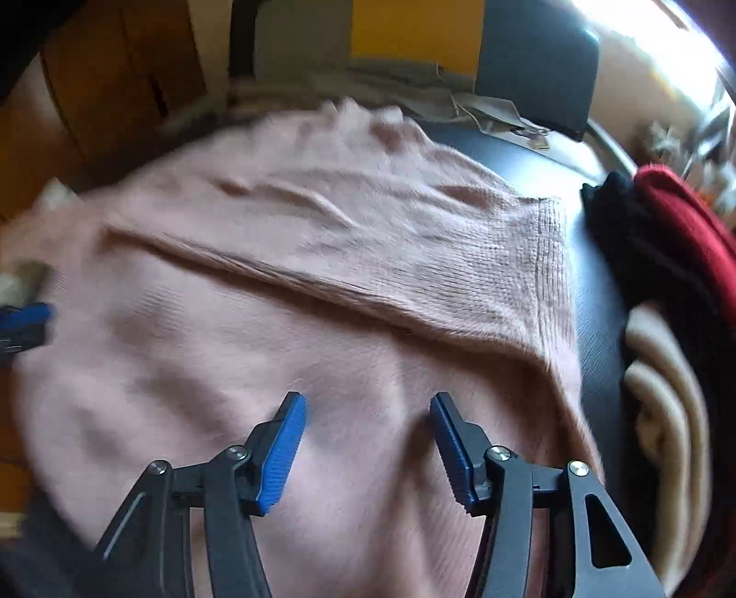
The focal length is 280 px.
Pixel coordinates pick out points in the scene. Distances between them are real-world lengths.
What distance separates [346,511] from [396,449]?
0.034 meters

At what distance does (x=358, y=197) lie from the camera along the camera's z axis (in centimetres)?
18.5

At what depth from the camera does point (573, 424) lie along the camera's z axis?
10.3 cm

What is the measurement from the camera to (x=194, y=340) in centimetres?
12.5

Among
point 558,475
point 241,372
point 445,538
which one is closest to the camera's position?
point 558,475

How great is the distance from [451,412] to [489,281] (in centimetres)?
8.2

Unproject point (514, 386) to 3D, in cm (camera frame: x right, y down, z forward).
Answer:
(7.2, 3.2, 12.1)

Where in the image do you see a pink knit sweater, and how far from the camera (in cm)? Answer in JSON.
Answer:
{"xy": [276, 322], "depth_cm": 13.6}

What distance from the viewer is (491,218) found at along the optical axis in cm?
17.9

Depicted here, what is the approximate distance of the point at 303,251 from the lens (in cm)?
15.4

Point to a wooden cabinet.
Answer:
(115,69)

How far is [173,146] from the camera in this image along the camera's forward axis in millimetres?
332

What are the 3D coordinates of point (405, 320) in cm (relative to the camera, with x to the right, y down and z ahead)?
(1.8, 0.0, 13.0)

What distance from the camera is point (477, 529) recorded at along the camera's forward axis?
0.092m

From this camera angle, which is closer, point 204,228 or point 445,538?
point 445,538

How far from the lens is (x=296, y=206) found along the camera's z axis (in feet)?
0.585

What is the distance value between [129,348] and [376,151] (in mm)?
250

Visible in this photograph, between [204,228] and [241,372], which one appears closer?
[241,372]

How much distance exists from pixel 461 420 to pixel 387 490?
0.042 metres

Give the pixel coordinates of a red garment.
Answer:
(681, 221)
